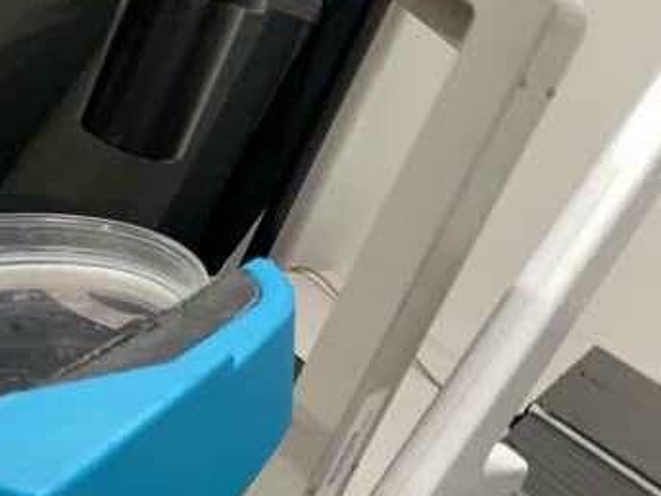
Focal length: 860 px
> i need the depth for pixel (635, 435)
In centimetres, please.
63.6 cm
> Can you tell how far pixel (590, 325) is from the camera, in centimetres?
95.9 cm
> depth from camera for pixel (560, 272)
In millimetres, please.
317 mm
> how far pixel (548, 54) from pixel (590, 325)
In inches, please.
29.2 in
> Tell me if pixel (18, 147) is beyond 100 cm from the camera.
no
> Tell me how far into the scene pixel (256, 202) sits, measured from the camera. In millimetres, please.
1101 mm
